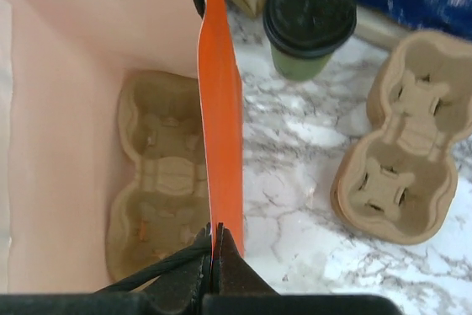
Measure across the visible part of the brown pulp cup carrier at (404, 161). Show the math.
True span: about 21.4 cm
Edge pixels: (375, 235), (454, 38)
Span in the image = sqrt((454 - 375)^2 + (235 - 38)^2) = 212 px
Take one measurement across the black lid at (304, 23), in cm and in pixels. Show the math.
True span: about 8.5 cm
Edge pixels: (264, 23), (355, 23)
Span in the image = 355 - 264 = 91 px
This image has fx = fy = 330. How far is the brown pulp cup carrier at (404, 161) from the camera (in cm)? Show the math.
Distance = focal length * true span / span in the image = 330 * 21.4 / 212 = 33.3 cm
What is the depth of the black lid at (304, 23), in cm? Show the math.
Distance = focal length * true span / span in the image = 330 * 8.5 / 91 = 30.8 cm
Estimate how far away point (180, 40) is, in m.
0.20
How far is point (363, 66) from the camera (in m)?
0.42
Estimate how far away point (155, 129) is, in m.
0.26
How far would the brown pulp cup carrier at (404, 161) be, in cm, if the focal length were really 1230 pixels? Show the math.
Distance = focal length * true span / span in the image = 1230 * 21.4 / 212 = 124.2 cm
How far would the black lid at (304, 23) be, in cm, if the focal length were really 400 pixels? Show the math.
Distance = focal length * true span / span in the image = 400 * 8.5 / 91 = 37.4 cm
